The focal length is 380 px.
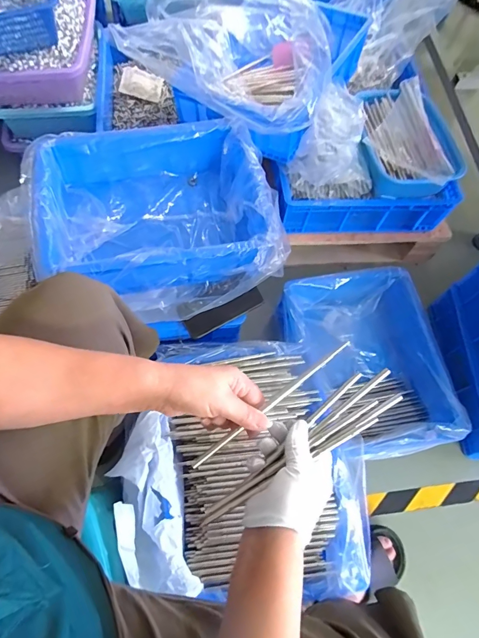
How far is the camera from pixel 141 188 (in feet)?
2.790

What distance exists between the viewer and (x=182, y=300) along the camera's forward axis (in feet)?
2.373

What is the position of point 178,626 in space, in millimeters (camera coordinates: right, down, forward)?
(-66, 335, 380)

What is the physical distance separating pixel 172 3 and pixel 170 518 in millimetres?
1063

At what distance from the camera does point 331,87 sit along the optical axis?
2.697 ft

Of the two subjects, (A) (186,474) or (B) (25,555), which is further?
(A) (186,474)

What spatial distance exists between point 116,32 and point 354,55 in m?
0.576

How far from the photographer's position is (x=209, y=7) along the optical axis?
0.907 meters

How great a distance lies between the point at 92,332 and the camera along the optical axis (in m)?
0.405

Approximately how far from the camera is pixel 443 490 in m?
0.863

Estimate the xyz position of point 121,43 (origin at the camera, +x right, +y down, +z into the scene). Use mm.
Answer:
(-254, -580, 835)

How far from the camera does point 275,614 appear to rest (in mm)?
294

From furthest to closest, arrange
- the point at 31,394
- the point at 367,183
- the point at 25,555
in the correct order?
1. the point at 367,183
2. the point at 31,394
3. the point at 25,555

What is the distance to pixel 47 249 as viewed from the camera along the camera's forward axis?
25.45 inches

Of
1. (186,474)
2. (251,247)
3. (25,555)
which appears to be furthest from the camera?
(251,247)

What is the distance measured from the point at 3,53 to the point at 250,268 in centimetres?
79.0

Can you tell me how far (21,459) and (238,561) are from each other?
24.6cm

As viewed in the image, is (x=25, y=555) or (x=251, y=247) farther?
(x=251, y=247)

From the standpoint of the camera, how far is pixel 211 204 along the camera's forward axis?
0.856 meters

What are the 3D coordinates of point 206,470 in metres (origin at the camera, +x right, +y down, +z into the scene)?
(-0.058, 0.261, 0.624)

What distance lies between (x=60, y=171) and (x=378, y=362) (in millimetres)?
841

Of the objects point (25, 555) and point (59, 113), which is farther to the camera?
point (59, 113)

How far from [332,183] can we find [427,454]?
67.4 cm
